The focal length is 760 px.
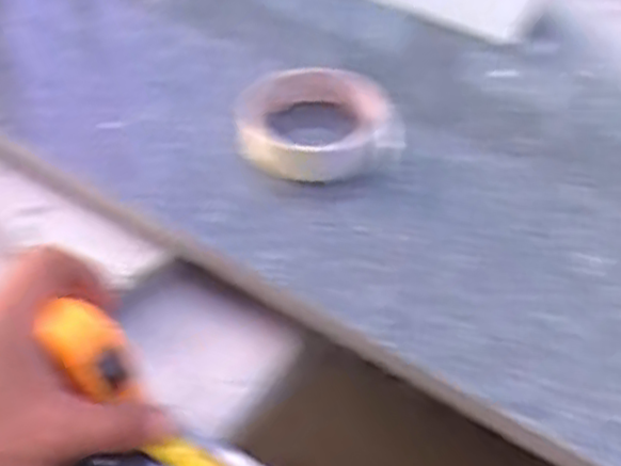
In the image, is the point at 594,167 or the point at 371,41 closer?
the point at 594,167

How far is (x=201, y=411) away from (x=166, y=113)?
0.198 metres

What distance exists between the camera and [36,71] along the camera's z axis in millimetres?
520

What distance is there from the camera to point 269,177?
45.1 centimetres

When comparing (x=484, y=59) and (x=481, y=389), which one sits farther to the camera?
(x=484, y=59)

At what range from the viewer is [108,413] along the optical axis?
338mm

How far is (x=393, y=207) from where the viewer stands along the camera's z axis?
0.436m

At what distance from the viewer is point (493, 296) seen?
0.398 m

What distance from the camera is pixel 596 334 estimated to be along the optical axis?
0.375 m

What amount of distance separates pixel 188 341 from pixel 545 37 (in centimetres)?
38.0

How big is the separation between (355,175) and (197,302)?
118 mm

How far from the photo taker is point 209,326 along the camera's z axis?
0.427 metres

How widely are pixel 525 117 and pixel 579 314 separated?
0.155 meters

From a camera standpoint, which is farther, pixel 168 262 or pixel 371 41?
pixel 371 41

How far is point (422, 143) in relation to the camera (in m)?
0.456

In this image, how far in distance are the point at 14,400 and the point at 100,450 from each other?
4.6cm

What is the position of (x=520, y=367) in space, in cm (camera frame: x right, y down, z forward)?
(10.1, 6.5, 36.4)

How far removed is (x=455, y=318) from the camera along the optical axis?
0.388 meters

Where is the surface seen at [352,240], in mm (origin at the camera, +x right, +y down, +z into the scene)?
(23, 4, 420)

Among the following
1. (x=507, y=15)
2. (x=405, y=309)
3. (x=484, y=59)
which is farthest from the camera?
(x=507, y=15)

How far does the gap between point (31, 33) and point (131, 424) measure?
0.954 feet

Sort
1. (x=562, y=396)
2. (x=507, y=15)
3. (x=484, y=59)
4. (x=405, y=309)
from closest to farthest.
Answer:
(x=562, y=396), (x=405, y=309), (x=484, y=59), (x=507, y=15)

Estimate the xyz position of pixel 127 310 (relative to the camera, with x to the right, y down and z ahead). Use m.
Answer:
(-0.103, 0.044, 0.433)
